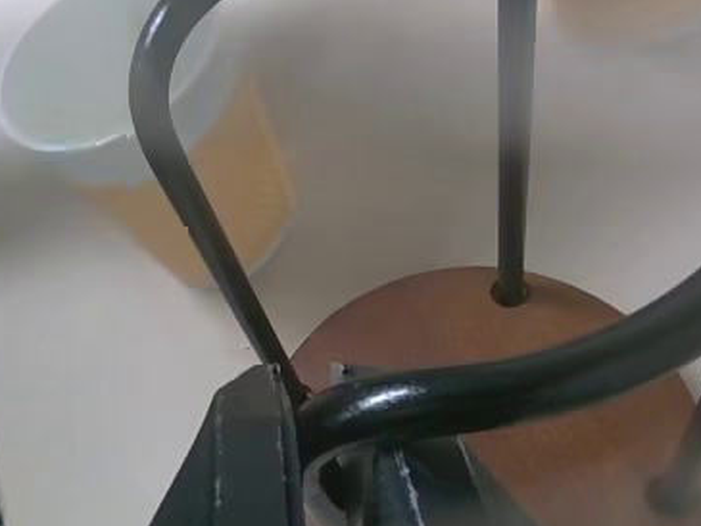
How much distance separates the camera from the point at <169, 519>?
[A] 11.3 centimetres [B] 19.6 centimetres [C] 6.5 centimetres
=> C
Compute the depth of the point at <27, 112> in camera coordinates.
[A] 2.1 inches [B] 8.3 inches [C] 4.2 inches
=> B
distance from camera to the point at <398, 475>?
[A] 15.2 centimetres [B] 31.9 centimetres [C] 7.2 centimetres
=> C
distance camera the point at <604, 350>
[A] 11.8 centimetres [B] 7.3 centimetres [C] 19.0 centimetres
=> B
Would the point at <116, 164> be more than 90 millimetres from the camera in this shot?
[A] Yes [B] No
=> A
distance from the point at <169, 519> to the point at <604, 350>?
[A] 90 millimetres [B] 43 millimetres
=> B
